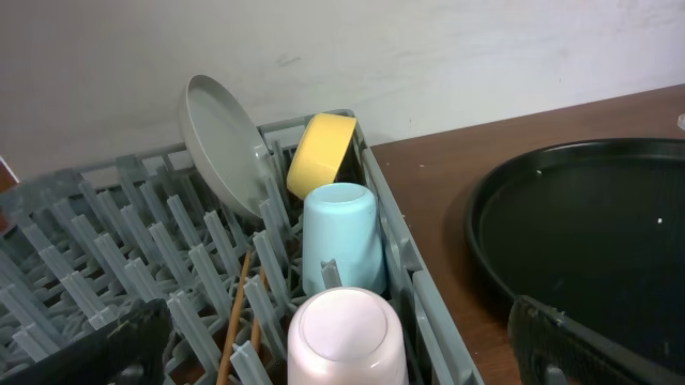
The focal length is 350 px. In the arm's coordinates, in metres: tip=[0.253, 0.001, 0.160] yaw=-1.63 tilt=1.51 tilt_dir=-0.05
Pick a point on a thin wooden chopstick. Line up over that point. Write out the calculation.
Thin wooden chopstick: at (231, 321)
Where the gripper would land: below the picture
Gap right in the picture ≈ -0.123 m
Gap up in the picture ≈ 0.138 m
Picture right, in the arm's axes = (cos(yaw), sin(yaw)) = (cos(-1.63), sin(-1.63)) = (-0.059, -0.998)
Picture up, in the arm's axes = (-sin(yaw), cos(yaw)) = (0.998, -0.059)
Move = gap right × picture right + gap up × picture up = -0.123 × (-0.059, -0.998) + 0.138 × (0.998, -0.059) = (0.145, 0.115) m
New position = tip + move = (0.253, 0.001) + (0.145, 0.115) = (0.398, 0.116) m
Distance to move = √(0.145² + 0.115²) = 0.185 m
Lined up before the move (within 0.02 m)? 0.185 ≥ 0.02, so no
